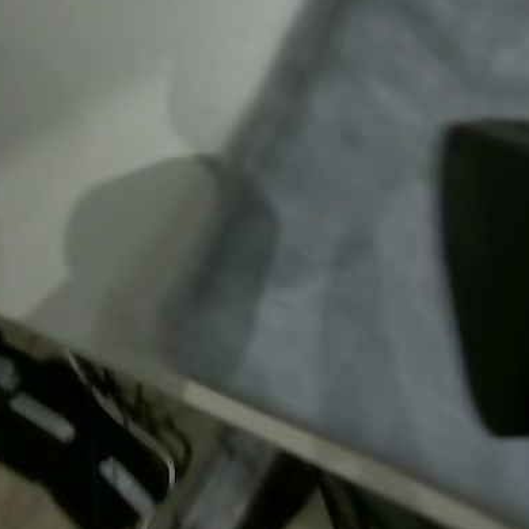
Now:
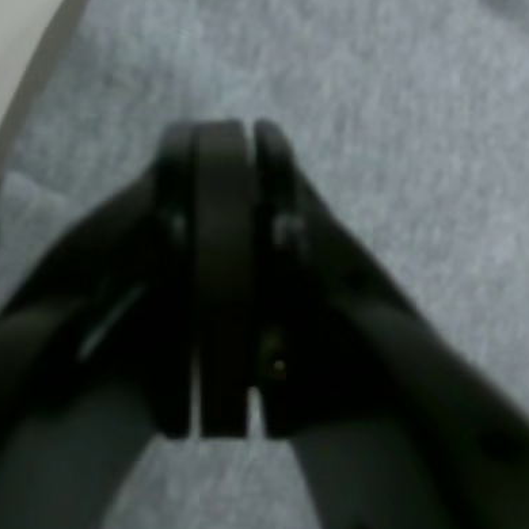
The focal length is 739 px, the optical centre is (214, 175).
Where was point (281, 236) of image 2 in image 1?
on the gripper
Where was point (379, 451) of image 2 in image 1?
on the gripper
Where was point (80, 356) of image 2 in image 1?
on the gripper
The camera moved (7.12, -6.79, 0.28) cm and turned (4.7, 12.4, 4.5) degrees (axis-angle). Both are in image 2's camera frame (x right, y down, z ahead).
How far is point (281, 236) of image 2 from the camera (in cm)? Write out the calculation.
In image 1: it moves with the camera, so can't triangulate
Depth ≈ 9.1 cm
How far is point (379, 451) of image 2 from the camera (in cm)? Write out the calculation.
In image 1: it moves with the camera, so can't triangulate
Depth ≈ 7.1 cm
